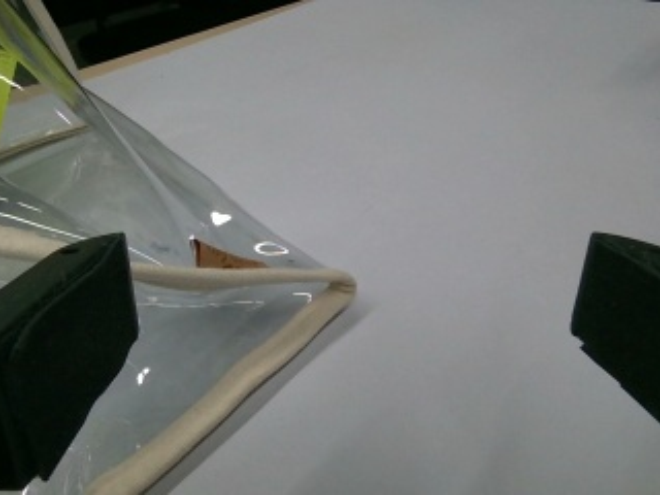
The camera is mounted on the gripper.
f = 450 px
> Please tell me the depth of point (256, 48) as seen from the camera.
It's about 0.407 m away.
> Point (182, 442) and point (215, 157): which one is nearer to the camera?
That's point (182, 442).
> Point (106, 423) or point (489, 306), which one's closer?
That would be point (106, 423).
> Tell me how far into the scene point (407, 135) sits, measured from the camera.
It's roughly 0.274 m from the lens.
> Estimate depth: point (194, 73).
Point (194, 73) sits about 0.366 m away.
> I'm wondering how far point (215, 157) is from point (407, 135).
About 0.116 m, straight-line.
